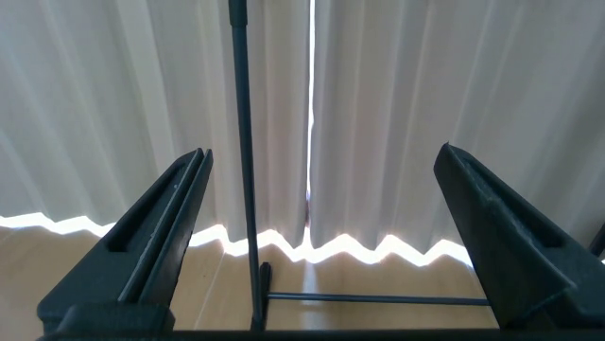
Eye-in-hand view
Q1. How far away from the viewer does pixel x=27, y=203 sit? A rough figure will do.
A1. ~44 inches

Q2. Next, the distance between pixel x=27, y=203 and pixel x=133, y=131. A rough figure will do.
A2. ~23 inches

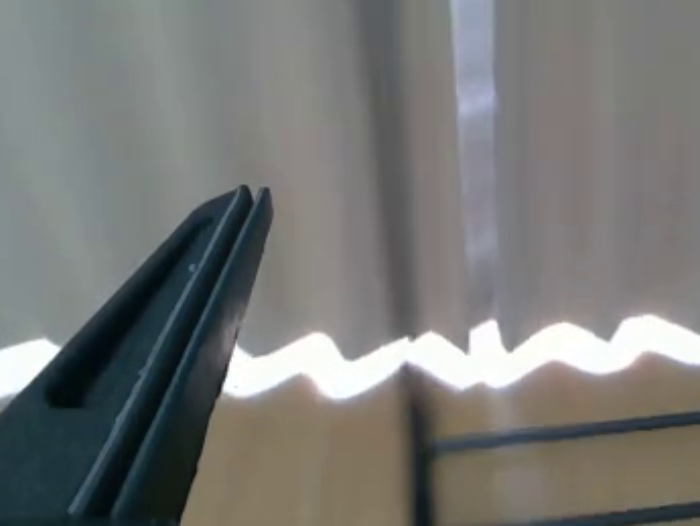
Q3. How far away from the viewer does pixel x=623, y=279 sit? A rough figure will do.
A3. ~41 inches

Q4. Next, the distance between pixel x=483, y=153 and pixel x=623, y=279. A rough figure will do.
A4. ~13 inches

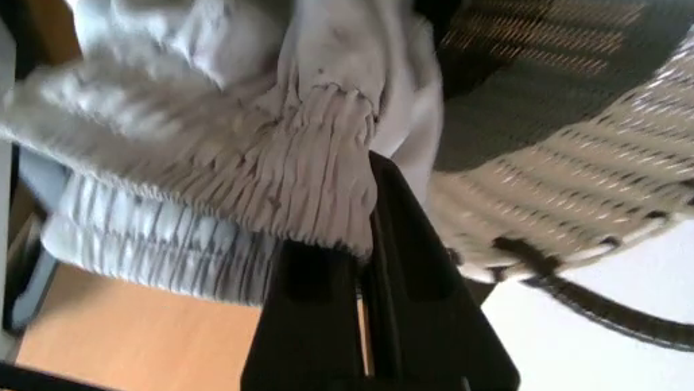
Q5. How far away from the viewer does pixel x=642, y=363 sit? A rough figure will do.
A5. ~25 inches

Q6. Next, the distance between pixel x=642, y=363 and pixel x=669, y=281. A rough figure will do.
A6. ~5 inches

